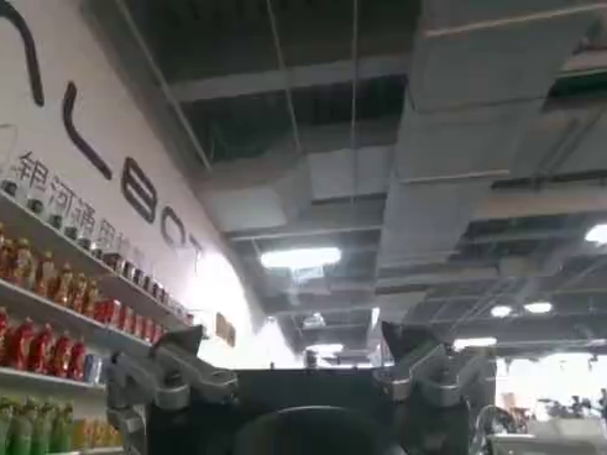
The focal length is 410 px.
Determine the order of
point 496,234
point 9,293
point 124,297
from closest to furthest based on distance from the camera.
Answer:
point 9,293 < point 124,297 < point 496,234

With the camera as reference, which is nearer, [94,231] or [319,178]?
[94,231]

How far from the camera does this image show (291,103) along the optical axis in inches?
174.53

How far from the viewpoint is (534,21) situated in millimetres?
2733

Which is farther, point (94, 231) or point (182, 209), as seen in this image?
point (182, 209)

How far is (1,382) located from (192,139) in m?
3.406

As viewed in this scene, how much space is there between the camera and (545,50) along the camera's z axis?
292.2cm

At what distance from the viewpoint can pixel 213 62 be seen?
3812 millimetres

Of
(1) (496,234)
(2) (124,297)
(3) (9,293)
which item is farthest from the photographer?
(1) (496,234)

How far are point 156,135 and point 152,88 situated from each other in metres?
0.481

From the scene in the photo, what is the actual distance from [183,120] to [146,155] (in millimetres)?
699

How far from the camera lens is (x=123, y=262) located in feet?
8.637

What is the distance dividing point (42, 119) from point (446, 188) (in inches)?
152.32

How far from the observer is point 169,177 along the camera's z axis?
4.297 m

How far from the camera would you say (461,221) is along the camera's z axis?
17.354 ft

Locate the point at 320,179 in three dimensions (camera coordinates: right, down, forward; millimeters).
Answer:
(203, -588, 5132)

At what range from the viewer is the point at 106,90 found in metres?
3.173

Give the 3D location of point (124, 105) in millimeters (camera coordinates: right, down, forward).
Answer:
(-1547, -1047, 3434)

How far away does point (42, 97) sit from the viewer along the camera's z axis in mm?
2399

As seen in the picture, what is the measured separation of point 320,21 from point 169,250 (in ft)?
8.568

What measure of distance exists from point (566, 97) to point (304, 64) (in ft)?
8.313

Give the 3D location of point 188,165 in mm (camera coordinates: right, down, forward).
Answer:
(-1410, -760, 4929)

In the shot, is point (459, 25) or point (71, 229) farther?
point (459, 25)
